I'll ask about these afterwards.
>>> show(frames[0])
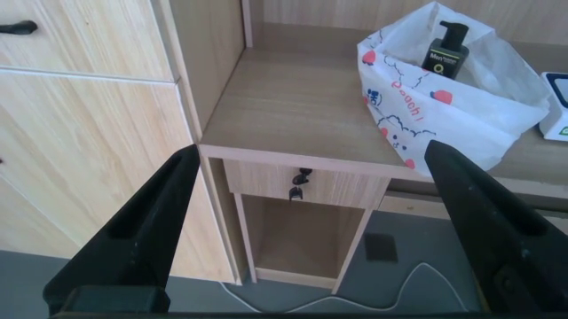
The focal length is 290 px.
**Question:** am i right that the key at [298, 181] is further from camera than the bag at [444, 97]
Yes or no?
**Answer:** Yes

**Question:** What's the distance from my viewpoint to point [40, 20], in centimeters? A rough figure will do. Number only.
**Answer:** 34

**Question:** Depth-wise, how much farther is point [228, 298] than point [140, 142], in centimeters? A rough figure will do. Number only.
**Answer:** 46

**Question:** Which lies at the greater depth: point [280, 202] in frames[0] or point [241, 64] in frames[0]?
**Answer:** point [280, 202] in frames[0]

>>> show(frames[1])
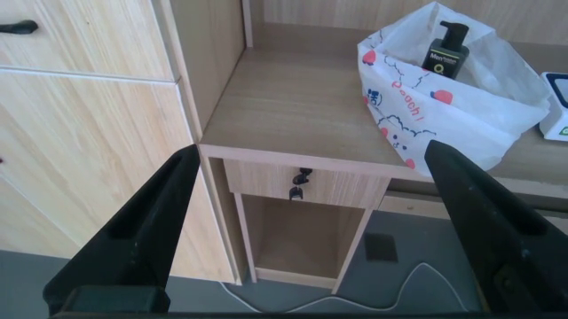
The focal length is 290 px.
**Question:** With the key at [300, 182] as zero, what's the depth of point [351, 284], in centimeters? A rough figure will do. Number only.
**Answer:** 48

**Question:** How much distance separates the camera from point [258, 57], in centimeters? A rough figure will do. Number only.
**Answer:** 61

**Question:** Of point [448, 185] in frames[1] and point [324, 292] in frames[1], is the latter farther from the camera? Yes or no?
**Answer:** Yes

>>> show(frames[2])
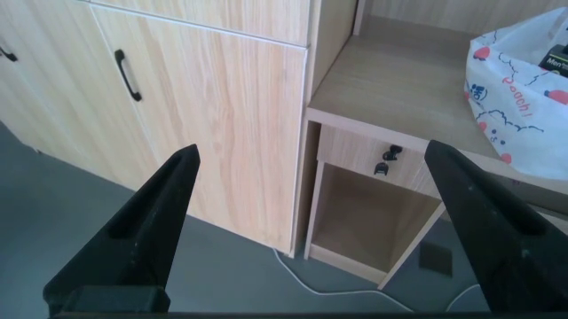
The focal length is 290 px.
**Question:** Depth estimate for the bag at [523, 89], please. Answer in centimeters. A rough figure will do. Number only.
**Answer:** 42

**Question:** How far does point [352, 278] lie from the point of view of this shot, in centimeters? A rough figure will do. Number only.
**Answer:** 97

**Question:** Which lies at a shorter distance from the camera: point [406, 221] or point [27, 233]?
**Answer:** point [406, 221]

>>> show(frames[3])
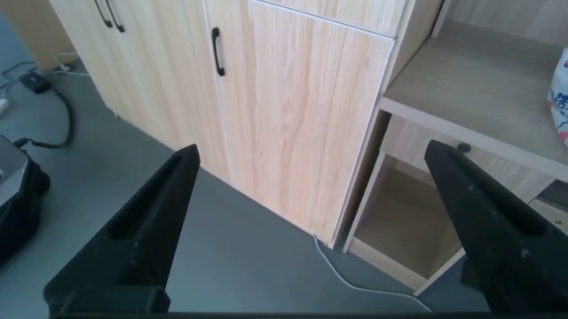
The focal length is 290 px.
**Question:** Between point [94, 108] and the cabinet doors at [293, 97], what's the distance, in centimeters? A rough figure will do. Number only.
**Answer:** 126

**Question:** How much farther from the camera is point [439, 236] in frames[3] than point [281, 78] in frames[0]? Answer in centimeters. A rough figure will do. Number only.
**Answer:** 38

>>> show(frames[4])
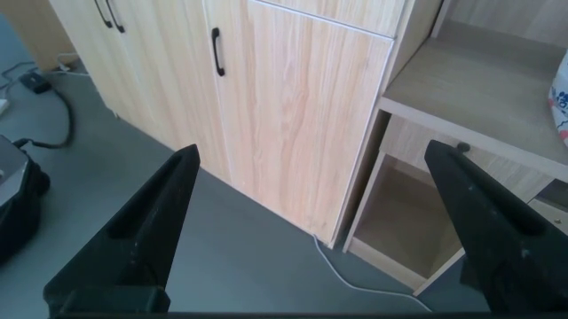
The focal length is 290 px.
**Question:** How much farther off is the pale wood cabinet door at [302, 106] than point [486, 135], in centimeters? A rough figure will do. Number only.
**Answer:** 18

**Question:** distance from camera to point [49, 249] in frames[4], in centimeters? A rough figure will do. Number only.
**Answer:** 102

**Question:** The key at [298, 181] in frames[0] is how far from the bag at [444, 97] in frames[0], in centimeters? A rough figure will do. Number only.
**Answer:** 24

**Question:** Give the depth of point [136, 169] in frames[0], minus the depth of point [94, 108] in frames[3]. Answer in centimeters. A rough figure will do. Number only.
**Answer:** -94

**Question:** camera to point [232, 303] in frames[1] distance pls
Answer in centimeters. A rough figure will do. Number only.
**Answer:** 92

